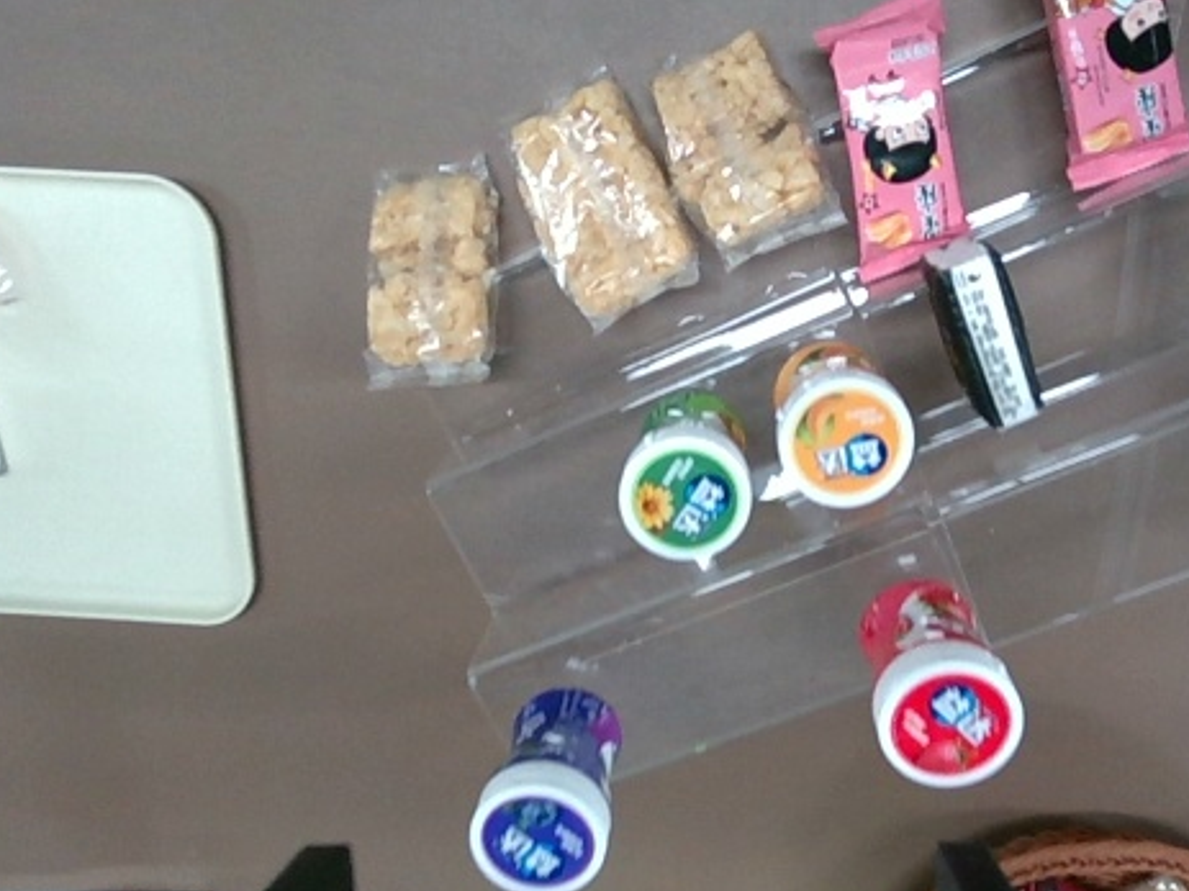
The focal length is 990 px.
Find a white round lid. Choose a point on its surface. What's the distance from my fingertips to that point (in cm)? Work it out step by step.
Where the fingertips would meet: at (655, 852), depth ≈ 15.5 cm
White round lid: at (686, 471), depth ≈ 40.2 cm
Forward = object depth - fingertip depth = 40.2 - 15.5 = 24.7 cm
Right of the fingertips ≈ -0.3 cm
Down from the fingertips ≈ -7.0 cm
Distance = √(forward² + right² + down²) = √(24.7² + (-0.3)² + (-7.0)²) = 25.7 cm
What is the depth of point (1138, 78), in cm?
44.2
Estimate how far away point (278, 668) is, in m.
0.631
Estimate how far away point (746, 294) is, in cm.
54.1
